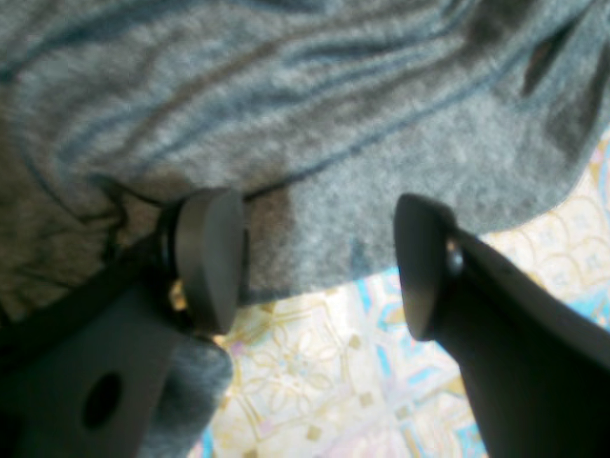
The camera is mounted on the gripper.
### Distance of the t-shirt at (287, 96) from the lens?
around 16.3 cm

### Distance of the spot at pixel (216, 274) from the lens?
around 9.6 cm

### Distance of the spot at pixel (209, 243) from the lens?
around 9.0 cm

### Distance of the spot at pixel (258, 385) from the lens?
around 17.7 cm

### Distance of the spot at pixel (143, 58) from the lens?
around 15.0 cm

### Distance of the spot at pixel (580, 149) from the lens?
around 19.3 cm

